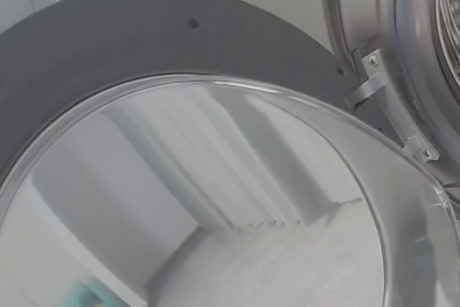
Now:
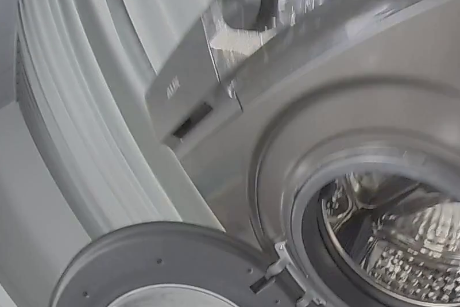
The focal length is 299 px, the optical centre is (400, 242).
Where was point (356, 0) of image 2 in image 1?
out of view
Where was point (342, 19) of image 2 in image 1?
out of view
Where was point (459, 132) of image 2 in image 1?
out of view
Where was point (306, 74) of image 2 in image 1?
out of view
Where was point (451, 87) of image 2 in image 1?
out of view
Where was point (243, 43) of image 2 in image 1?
out of view
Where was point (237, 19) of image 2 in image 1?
out of view
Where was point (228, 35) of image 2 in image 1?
out of view
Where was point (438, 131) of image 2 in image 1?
out of view
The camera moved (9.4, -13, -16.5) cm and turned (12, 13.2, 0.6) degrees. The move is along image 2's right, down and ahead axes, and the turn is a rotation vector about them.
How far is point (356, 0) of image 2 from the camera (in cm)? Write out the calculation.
Same point in image 1: out of view, so can't triangulate
Depth by eye ≈ 19.1 cm
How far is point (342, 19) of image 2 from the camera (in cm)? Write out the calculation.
Same point in image 1: out of view, so can't triangulate
Depth by eye ≈ 20.5 cm
